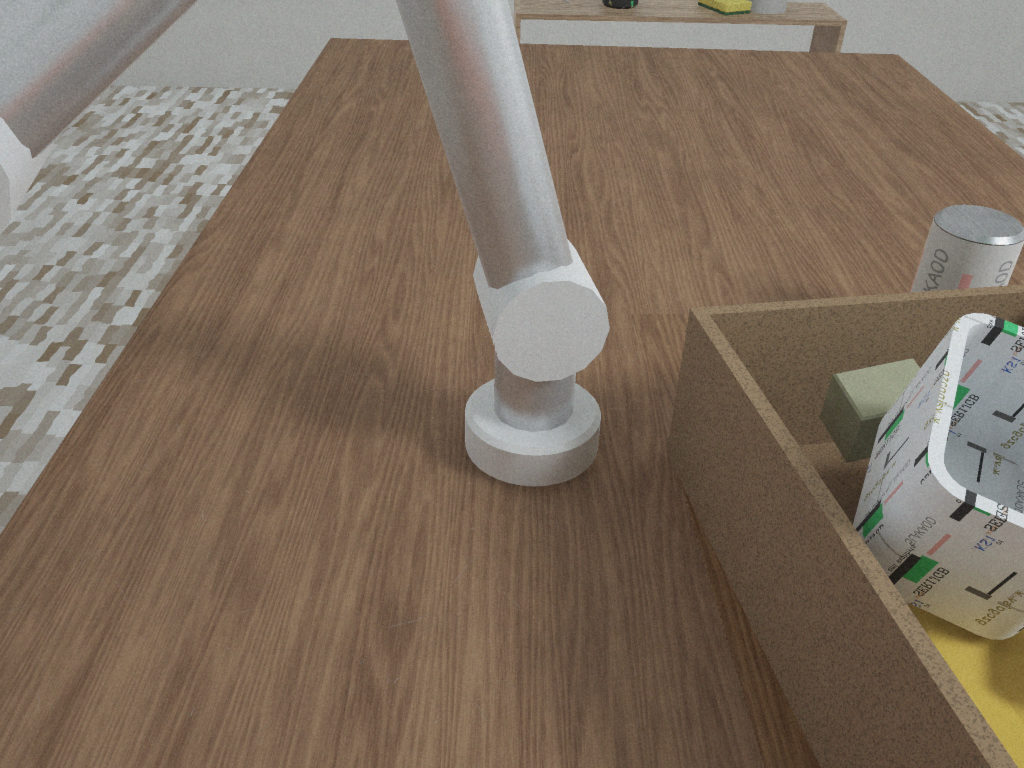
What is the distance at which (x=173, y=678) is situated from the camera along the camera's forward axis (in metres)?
0.479

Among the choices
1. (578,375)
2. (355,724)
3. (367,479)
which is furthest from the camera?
(578,375)

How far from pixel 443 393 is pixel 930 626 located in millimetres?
378

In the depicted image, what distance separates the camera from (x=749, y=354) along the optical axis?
0.591 metres

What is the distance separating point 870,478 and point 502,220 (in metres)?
0.244

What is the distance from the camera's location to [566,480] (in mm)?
609

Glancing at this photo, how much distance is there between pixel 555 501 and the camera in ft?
1.963

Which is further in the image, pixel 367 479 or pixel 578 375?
pixel 578 375

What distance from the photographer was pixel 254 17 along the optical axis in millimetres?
3655

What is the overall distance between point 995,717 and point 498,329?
1.049 feet

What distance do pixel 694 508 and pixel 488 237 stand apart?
227mm

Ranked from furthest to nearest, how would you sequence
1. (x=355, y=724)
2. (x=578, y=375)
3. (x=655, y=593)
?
(x=578, y=375) → (x=655, y=593) → (x=355, y=724)

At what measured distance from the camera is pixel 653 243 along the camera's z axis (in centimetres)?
91.5

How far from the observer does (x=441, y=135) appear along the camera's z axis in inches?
19.44

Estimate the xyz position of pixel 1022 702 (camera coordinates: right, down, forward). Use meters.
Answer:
(0.239, 0.149, 0.420)

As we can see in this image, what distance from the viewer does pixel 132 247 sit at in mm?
2606

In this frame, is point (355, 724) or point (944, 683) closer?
point (944, 683)

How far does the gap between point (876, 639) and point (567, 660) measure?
17.2 cm

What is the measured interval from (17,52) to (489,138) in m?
0.222

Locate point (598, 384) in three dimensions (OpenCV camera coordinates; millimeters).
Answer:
(68, 0, 710)

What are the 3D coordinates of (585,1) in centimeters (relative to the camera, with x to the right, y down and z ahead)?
(17.8, -92.6, 217.0)

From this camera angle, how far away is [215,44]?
3.714m
